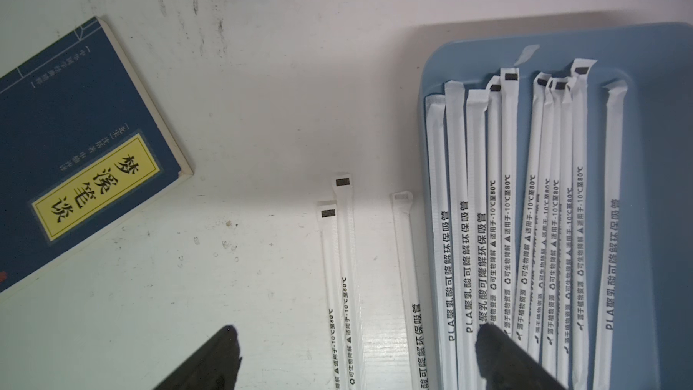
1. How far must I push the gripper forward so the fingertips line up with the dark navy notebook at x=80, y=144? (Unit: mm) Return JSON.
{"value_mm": 120}
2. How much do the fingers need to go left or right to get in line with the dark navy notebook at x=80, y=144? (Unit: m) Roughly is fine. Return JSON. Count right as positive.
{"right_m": -0.21}
